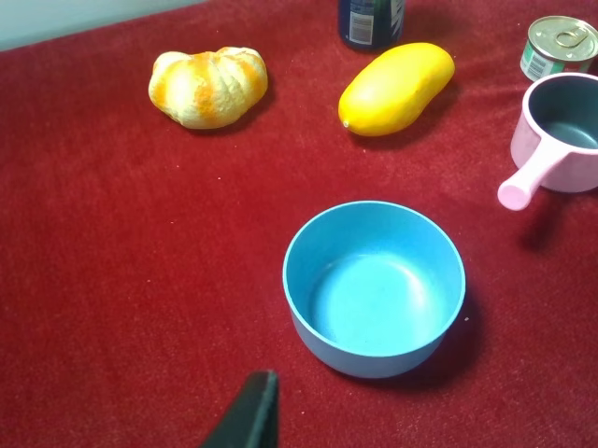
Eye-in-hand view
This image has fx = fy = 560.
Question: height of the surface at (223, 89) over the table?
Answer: 1.5 inches.

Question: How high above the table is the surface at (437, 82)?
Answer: 1.3 inches.

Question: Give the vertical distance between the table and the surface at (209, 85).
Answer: 1.7 inches.

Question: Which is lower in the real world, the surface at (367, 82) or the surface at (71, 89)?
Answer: The surface at (71, 89).

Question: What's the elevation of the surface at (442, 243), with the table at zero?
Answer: 1.9 inches.

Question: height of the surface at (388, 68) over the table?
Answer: 2.1 inches.

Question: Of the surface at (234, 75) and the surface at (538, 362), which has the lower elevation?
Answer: The surface at (538, 362).

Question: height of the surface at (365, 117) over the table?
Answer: 1.4 inches.

